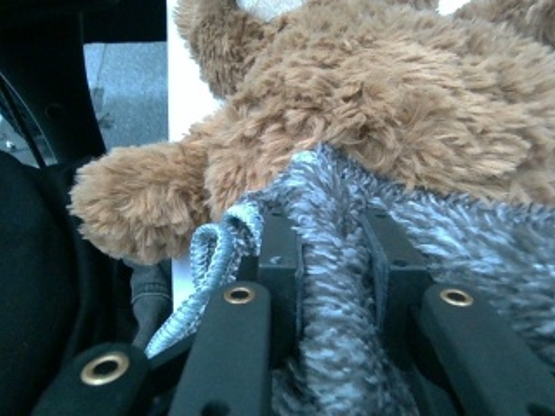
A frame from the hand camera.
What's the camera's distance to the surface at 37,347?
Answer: 23.6 centimetres
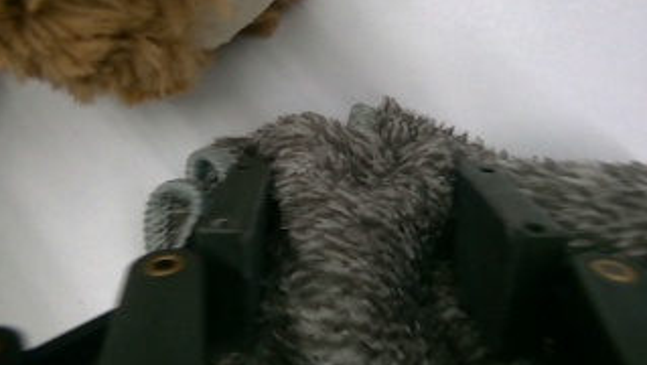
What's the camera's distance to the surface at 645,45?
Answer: 12.9 centimetres
